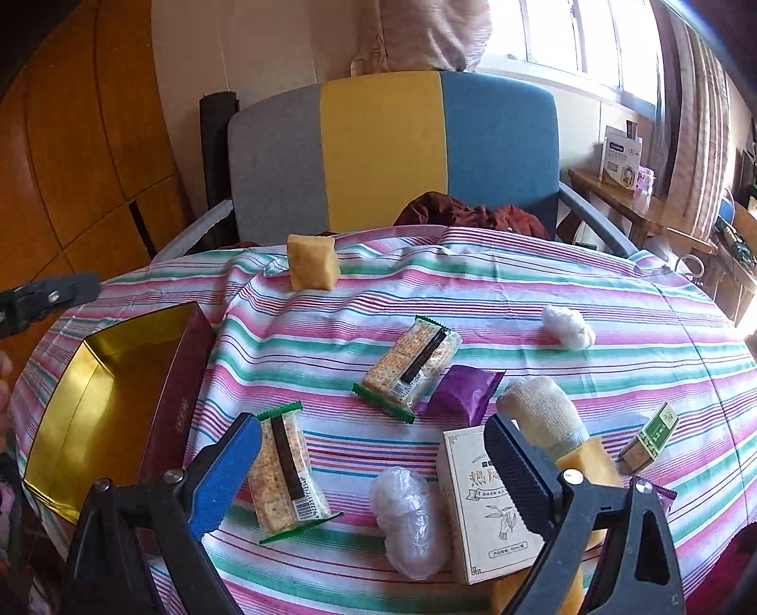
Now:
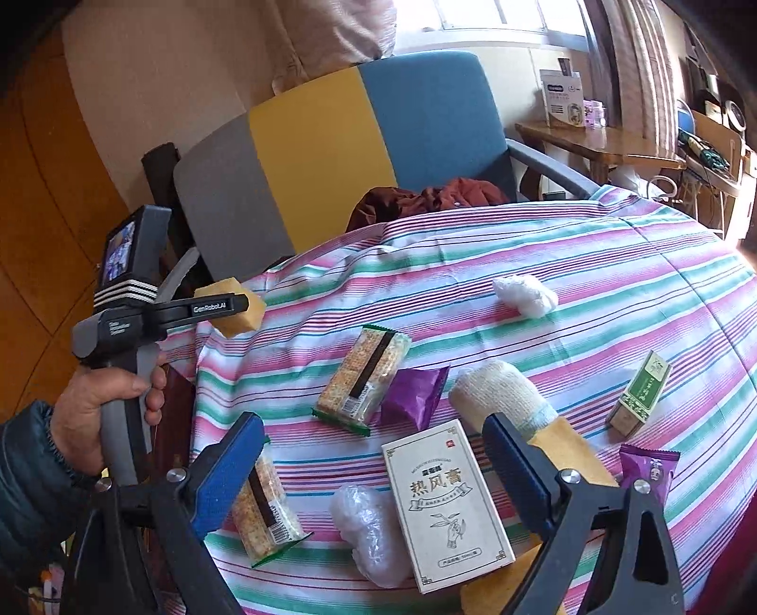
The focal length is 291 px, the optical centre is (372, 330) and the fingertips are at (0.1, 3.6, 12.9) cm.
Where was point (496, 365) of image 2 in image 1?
[546, 380]
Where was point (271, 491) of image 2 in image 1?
[301, 461]
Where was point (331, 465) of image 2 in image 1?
[367, 445]
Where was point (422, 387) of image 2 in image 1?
[478, 385]
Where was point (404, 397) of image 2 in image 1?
[459, 391]
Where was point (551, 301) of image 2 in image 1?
[590, 338]
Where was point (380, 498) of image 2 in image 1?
[427, 485]
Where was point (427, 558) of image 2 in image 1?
[479, 548]
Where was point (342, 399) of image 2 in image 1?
[391, 380]
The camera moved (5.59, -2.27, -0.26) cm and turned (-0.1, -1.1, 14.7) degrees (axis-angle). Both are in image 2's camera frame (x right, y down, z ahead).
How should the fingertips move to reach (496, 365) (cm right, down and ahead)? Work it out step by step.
In image 1: (546, 380)
Lens distortion: too large to triangulate
Estimated depth ≈ 19.5 cm
Right of the camera ≈ 8.9 cm
Down from the camera ≈ 2.5 cm
From the fingertips = (right, down, depth) - fingertips = (8.9, 2.5, 19.5) - (0.1, 3.6, 12.9) = (8.8, -1.1, 6.6) cm
Between the fingers? no
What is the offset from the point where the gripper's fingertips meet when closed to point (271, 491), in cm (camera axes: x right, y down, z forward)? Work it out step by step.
In image 1: (301, 461)
Lens distortion: too large to triangulate
Estimated depth ≈ 18.7 cm
Right of the camera ≈ -7.7 cm
Down from the camera ≈ 12.2 cm
From the fingertips = (right, down, depth) - fingertips = (-7.7, 12.2, 18.7) - (0.1, 3.6, 12.9) = (-7.8, 8.6, 5.8) cm
Between the fingers? no
